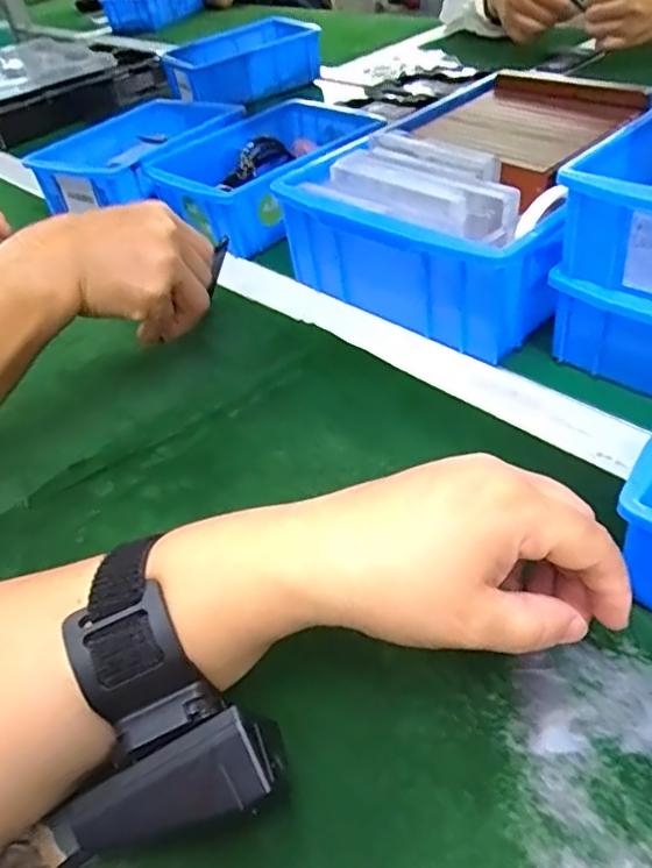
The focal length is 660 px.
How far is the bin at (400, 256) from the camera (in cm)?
45.8
